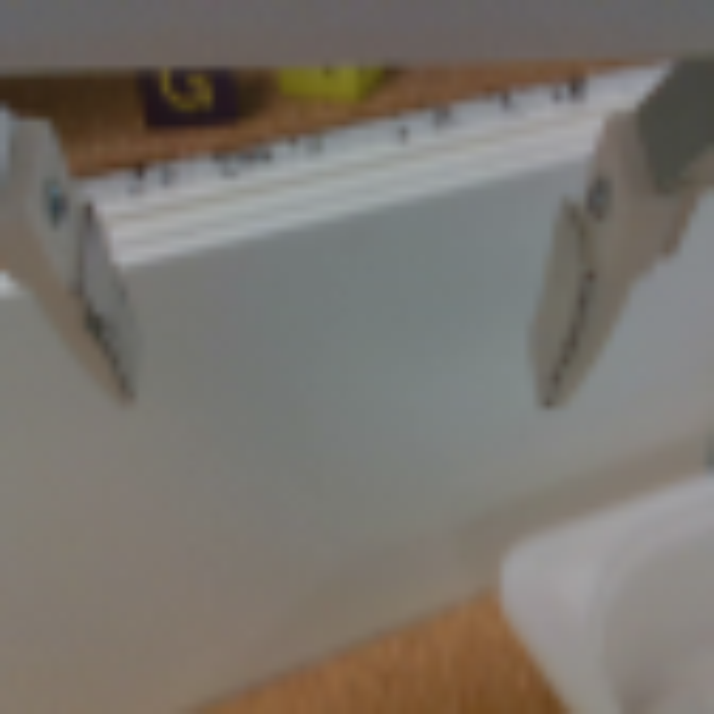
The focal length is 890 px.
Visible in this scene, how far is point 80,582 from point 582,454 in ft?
0.830

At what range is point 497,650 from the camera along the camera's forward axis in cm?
46.9

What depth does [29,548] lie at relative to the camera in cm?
34.6

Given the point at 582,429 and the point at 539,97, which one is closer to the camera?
the point at 539,97

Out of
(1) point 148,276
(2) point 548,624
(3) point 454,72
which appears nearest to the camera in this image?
(1) point 148,276

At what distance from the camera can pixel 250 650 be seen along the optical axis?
0.435m

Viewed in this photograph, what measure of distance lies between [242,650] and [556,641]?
0.161 metres

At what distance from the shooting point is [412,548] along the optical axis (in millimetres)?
447

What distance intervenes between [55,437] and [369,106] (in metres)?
0.181

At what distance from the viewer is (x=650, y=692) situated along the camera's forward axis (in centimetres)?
41.3

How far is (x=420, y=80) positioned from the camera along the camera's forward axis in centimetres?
39.1

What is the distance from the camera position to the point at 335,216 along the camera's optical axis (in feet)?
1.076

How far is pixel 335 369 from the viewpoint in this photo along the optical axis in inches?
14.34

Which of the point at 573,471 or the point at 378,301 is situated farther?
the point at 573,471

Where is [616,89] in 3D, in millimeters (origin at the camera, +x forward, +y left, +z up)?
(410, -114, 123)

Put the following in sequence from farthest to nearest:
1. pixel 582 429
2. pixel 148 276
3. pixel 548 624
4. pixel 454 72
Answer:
1. pixel 582 429
2. pixel 454 72
3. pixel 548 624
4. pixel 148 276

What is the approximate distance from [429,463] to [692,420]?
0.548ft

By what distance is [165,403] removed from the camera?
1.107ft

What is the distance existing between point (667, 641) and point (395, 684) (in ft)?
0.440

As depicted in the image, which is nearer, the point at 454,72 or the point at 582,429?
the point at 454,72

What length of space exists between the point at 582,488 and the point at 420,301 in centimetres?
17.7

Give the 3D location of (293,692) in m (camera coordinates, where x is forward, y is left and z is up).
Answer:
(0.450, 0.036, -0.167)

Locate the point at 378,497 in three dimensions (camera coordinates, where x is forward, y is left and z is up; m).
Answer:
(0.416, -0.006, -0.065)
